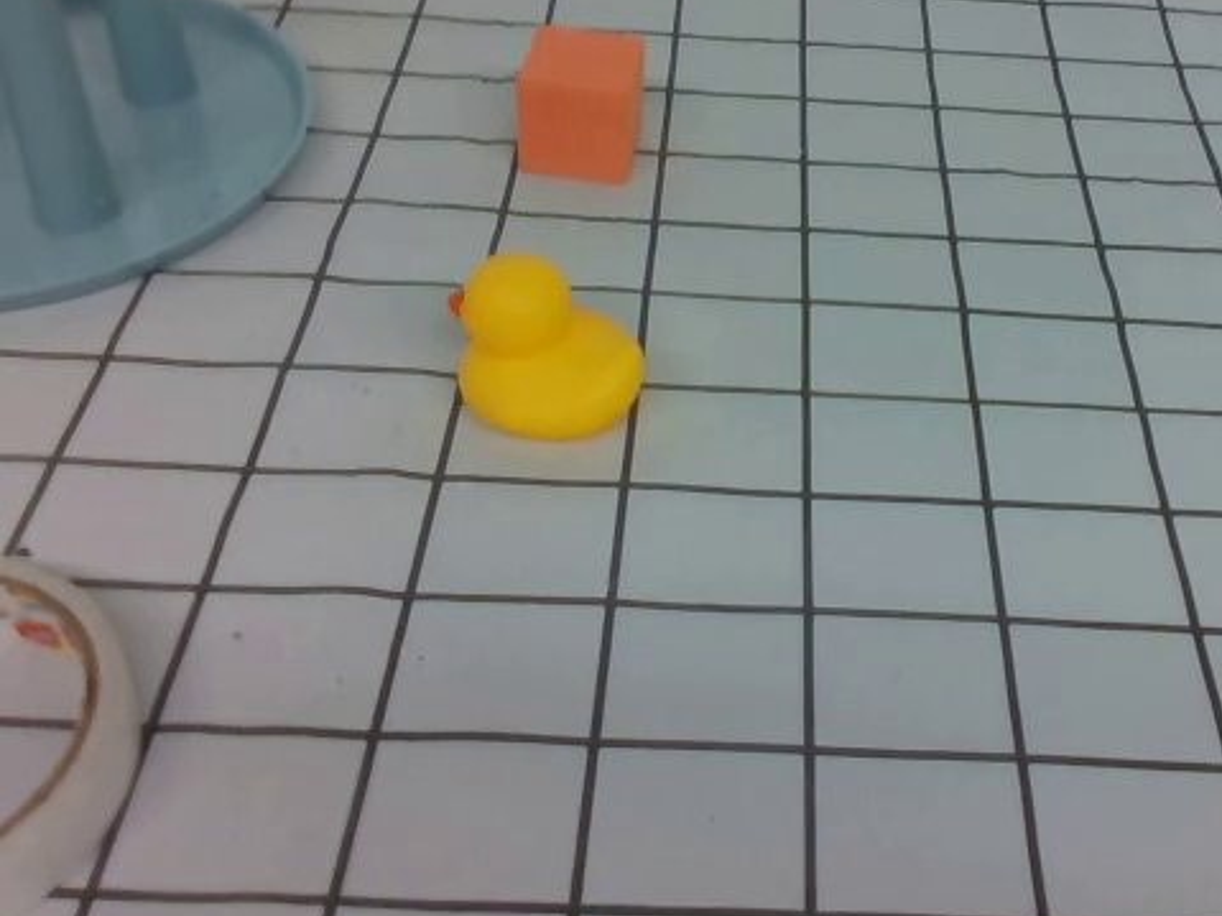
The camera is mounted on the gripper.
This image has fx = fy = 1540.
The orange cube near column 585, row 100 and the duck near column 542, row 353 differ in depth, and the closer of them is the duck.
